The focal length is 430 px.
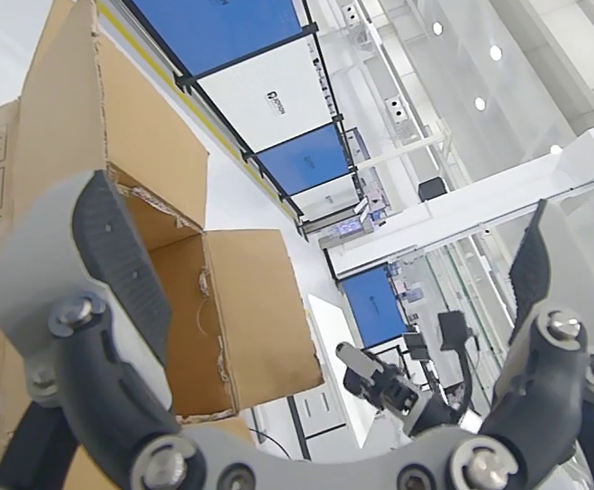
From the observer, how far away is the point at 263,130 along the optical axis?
4239 mm

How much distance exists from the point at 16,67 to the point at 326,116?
3193 millimetres

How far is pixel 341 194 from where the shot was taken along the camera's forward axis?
646.6 cm

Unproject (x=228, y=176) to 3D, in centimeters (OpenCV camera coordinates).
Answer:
(-62.5, -64.4, 398.2)

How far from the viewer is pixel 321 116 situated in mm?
4316

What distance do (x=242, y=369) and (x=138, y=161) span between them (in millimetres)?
273

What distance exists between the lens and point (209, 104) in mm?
3629

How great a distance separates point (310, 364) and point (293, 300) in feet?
0.281

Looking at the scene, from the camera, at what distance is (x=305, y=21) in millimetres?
3055

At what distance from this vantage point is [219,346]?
0.545 meters

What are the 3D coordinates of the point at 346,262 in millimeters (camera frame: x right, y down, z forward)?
(862, 296, 7437)

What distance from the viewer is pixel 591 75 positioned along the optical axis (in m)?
6.044

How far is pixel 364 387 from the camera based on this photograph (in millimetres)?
503

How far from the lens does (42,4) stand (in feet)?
5.854

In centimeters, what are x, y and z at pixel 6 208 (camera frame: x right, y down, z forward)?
(-19.1, -2.4, 28.9)

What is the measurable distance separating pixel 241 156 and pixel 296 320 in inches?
163.69
